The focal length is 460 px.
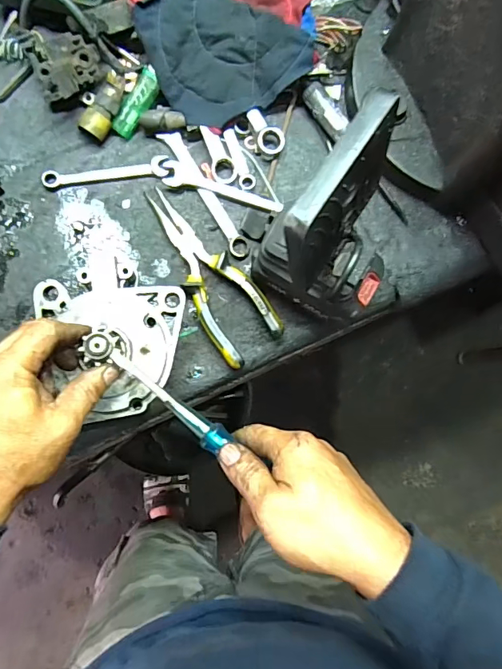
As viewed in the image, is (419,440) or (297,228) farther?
(419,440)

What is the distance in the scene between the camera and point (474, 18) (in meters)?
0.357

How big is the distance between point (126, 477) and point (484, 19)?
1.169 m

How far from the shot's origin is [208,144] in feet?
1.568

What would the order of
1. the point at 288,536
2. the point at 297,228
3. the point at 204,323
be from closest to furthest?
the point at 297,228, the point at 288,536, the point at 204,323

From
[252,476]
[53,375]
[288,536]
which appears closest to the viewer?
[288,536]

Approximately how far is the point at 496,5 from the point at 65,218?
1.330 ft

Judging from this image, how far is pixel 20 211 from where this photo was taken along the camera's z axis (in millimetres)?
468

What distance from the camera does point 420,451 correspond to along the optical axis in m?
1.293

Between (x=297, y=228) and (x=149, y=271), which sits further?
(x=149, y=271)

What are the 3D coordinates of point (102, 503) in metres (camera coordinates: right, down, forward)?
(-0.387, 0.441, 1.213)

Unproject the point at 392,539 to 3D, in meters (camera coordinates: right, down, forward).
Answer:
(0.086, 0.124, 0.282)

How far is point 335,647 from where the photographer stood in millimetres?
312

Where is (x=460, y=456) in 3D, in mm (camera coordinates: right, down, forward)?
(584, 339, 1293)

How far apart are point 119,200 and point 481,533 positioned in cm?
132.0

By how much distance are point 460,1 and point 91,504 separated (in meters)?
1.243

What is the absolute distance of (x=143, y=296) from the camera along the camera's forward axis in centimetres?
41.2

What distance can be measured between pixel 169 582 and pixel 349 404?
0.847m

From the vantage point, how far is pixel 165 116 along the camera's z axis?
46.8cm

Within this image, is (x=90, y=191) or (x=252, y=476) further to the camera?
(x=90, y=191)

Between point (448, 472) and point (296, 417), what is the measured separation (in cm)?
44.8

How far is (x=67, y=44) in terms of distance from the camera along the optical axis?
1.439ft

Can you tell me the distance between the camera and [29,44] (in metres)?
0.450
